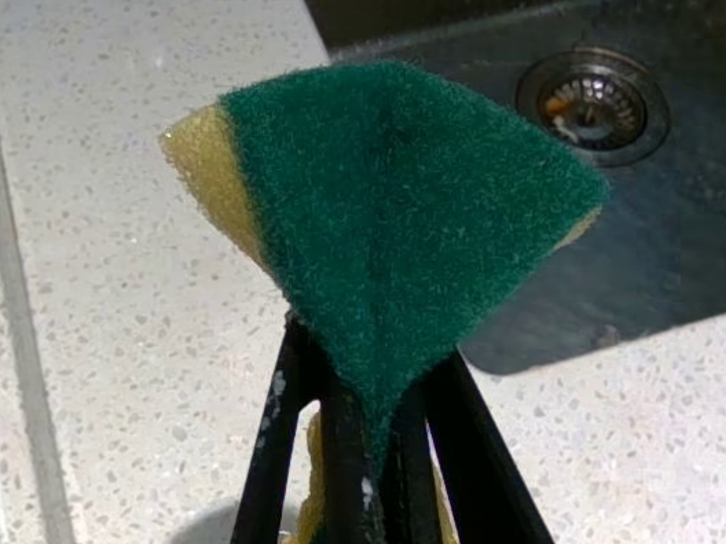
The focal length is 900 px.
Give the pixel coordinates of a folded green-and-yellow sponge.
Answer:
(388, 199)

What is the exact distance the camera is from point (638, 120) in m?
0.60

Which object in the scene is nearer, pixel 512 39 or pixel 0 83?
pixel 0 83

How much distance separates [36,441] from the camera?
0.24 m

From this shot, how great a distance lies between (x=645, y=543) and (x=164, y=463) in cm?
13.6

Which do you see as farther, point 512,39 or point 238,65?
point 512,39

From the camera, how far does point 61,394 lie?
9.45 inches

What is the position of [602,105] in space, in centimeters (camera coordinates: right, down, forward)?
(15.2, -10.5, 60.5)

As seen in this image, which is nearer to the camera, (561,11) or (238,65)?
(238,65)

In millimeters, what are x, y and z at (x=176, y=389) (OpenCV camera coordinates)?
(-52, 33, 245)

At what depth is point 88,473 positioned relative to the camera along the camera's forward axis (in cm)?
23.1

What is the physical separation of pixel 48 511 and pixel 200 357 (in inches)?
2.32

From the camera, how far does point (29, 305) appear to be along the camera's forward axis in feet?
0.83

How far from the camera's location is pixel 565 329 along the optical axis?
0.51 m

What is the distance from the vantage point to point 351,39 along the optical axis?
59.9 centimetres

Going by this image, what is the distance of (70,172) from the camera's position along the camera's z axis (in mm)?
280

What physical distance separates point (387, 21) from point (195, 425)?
41.6 cm

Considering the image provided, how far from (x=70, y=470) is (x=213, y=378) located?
46 millimetres
